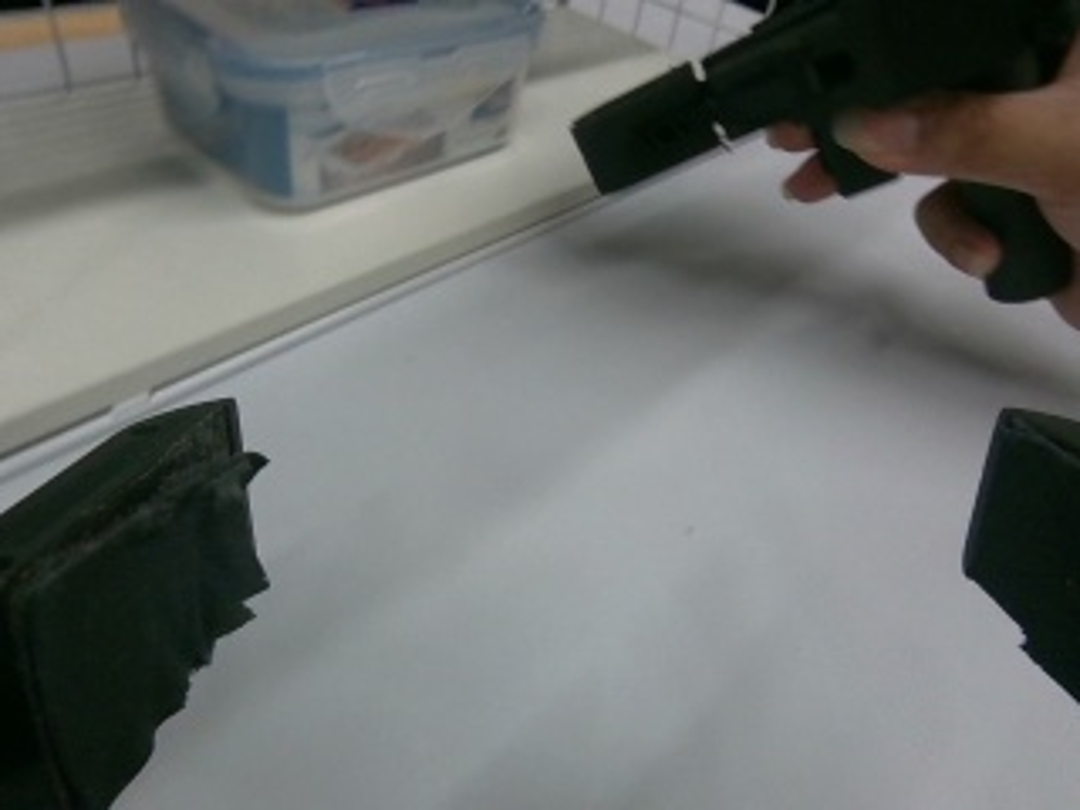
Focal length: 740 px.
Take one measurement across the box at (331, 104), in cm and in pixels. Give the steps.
Actual span: about 12.4 cm
Edge pixels: (163, 104), (514, 104)
Span in pixels = 514 - 163 = 351 px
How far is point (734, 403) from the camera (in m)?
0.226
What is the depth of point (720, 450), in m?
0.211
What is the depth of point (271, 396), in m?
0.201
